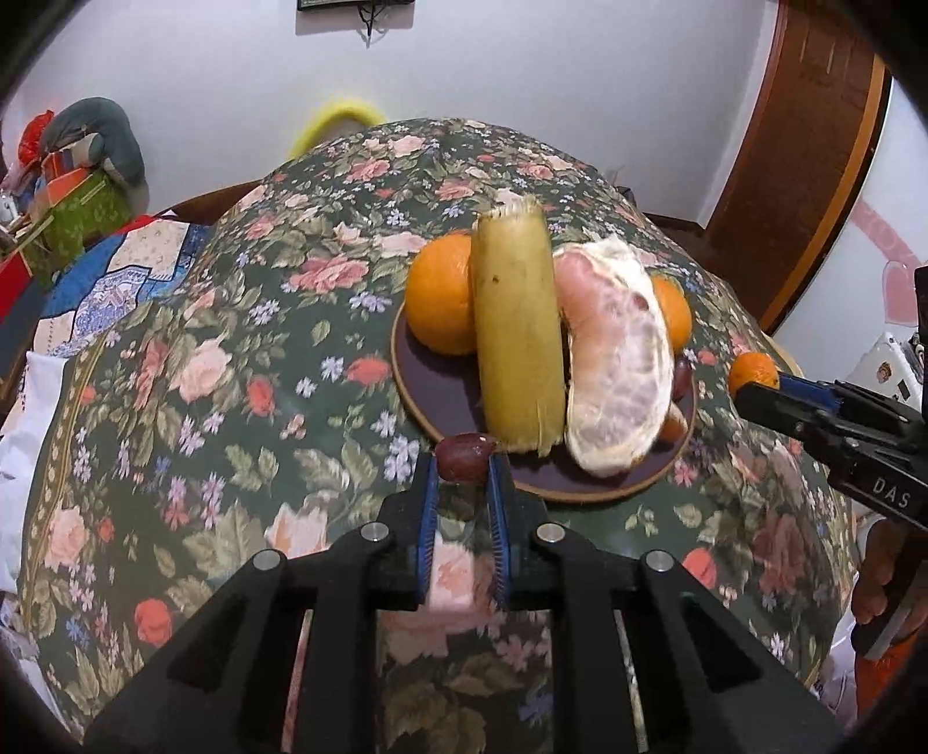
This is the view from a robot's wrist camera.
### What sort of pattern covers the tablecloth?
Flowers and leaves

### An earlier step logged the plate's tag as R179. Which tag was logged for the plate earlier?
The plate's tag was logged as R179.

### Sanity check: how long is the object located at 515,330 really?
4.1 in

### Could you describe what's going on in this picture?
A gripper holds a small dark red fruit in front of a plate of fruit on a cloth-covered table. On the right, another gripper, held by a hand, has a small orange fruit in its jaws. Behind the table are a plain pale wall, a brown door and a pile of colourful belongings.

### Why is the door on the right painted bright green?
It isn't green; it's brown.

